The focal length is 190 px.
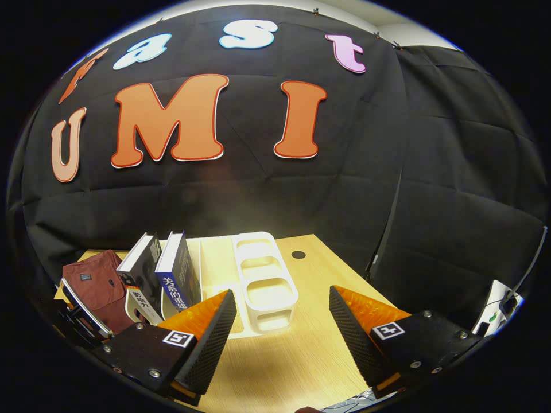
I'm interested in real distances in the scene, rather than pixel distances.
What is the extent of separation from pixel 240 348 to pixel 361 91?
1.10 m

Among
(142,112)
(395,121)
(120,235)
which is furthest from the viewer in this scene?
(395,121)

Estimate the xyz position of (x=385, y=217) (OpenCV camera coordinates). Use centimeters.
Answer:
(63.8, 6.9, 92.2)

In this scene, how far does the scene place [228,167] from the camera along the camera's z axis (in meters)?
0.59

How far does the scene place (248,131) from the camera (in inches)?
22.26

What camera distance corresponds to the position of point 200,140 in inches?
20.52

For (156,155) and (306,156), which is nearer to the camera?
(156,155)

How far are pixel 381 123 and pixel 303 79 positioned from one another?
442 mm

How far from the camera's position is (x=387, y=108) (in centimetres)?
65.3

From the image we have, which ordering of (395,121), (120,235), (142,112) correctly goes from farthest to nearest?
(395,121) > (120,235) > (142,112)

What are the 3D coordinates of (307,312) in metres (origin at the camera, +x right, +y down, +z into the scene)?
(0.087, 0.316, 0.405)

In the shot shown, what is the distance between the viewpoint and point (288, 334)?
32.9cm

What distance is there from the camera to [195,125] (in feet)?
1.62

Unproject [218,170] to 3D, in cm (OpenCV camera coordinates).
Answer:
(-18.9, -13.9, 58.5)

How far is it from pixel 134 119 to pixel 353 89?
864 millimetres

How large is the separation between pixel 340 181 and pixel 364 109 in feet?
1.33

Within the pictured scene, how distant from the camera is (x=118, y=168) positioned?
429 millimetres

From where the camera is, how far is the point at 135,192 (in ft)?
1.61

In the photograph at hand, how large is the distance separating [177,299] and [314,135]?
2.358ft

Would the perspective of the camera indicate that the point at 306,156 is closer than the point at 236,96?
No

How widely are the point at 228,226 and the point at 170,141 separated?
409 millimetres

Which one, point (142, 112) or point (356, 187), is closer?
point (142, 112)

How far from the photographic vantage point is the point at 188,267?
386 mm
